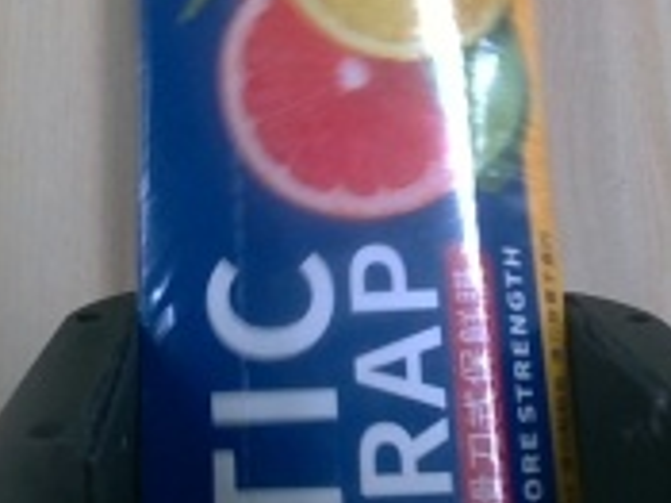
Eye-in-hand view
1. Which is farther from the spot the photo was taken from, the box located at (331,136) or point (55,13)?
It would be point (55,13).
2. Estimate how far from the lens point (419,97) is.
That's 9.0 cm.
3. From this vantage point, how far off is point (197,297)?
The depth is 8.5 cm.
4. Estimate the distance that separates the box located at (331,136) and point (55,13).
Estimated: 8.7 cm.
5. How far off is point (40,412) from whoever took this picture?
It's roughly 7.0 cm from the lens.
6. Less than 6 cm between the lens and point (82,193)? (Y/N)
N.
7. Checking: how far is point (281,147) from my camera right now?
Close to 8.8 cm.
